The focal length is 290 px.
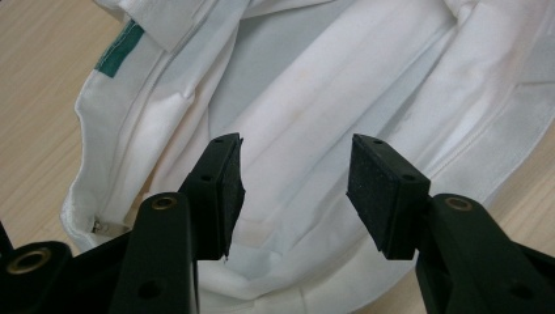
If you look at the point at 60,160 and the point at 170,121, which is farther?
the point at 60,160

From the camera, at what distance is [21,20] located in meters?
0.319

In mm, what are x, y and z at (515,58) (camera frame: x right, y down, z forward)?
(132, -55, 156)

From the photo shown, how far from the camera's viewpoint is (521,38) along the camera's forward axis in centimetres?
16.0

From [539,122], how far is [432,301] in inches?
4.27

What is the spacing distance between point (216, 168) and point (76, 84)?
0.266m

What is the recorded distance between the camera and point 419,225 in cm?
7.9

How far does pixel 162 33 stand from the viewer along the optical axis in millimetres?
158

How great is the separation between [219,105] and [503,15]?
194mm

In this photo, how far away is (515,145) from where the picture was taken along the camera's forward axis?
129 millimetres

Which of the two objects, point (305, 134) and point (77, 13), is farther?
point (77, 13)

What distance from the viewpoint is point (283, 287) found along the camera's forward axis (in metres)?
0.138

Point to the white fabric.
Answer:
(308, 131)

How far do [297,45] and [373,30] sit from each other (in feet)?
0.188

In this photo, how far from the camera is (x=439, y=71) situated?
16.5 centimetres

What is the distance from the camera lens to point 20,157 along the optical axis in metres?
0.264

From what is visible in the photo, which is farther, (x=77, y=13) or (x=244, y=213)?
(x=77, y=13)

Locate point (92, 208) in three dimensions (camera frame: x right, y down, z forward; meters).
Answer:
(-0.086, 0.024, 0.131)
